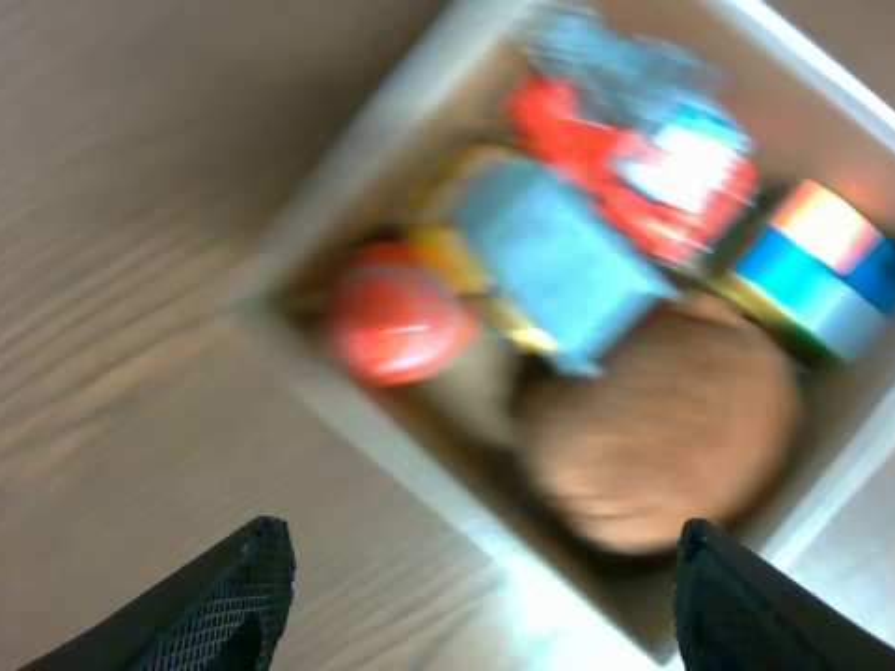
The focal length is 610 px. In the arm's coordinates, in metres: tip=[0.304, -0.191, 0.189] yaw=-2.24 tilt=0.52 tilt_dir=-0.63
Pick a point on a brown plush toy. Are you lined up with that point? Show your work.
Brown plush toy: pixel (657, 438)
Where the gripper would land: (479, 431)
Gap right in the picture ≈ 0.065 m
Gap up in the picture ≈ 0.004 m
Picture right, in the arm's axes = (cos(yaw), sin(yaw)) = (cos(-2.24), sin(-2.24)) = (-0.620, -0.784)
Picture up, in the arm's axes = (-sin(yaw), cos(yaw)) = (0.784, -0.620)
Move = gap right · picture right + gap up · picture up = 0.065 · (-0.620, -0.784) + 0.004 · (0.784, -0.620) = (-0.037, -0.053) m
New position = tip + move = (0.304, -0.191) + (-0.037, -0.053) = (0.267, -0.244) m
Length of the move = √((-0.037)² + (-0.053)²) = 0.065 m
Lined up (within 0.02 m)? 0.065 ≥ 0.02, so no
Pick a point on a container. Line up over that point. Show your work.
Container: pixel (834, 138)
Where the gripper would land: (479, 431)
Gap right in the picture ≈ 0.135 m
Gap up in the picture ≈ 0.118 m
Picture right, in the arm's axes = (cos(yaw), sin(yaw)) = (cos(-2.24), sin(-2.24)) = (-0.620, -0.784)
Picture up, in the arm's axes = (-sin(yaw), cos(yaw)) = (0.784, -0.620)
Move = gap right · picture right + gap up · picture up = 0.135 · (-0.620, -0.784) + 0.118 · (0.784, -0.620) = (0.009, -0.179) m
New position = tip + move = (0.304, -0.191) + (0.009, -0.179) = (0.313, -0.370) m
Length of the move = √(0.009² + (-0.179)²) = 0.179 m
Lined up already (within 0.02 m)? 0.179 ≥ 0.02, so no
